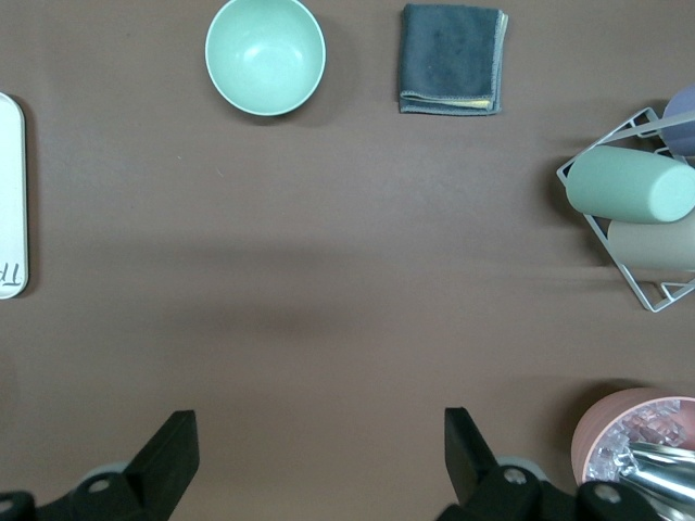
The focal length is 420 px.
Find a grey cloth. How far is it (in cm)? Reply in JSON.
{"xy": [452, 59], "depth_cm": 50.3}
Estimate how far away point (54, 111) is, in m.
0.53
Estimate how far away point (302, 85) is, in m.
0.51
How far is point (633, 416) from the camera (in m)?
0.52
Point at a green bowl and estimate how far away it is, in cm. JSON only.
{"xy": [265, 54], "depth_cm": 51.0}
